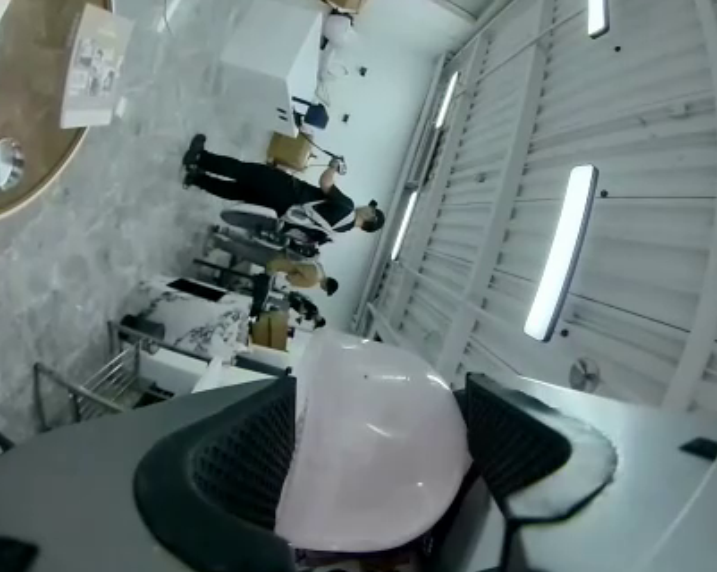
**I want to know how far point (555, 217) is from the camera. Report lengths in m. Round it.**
around 1.91 m

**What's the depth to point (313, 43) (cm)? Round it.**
around 187 cm

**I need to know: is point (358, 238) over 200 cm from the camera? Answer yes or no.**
yes

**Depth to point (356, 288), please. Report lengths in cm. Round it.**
around 540 cm

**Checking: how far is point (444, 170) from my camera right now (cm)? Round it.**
around 402 cm

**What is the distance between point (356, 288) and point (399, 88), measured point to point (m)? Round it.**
around 4.33 m

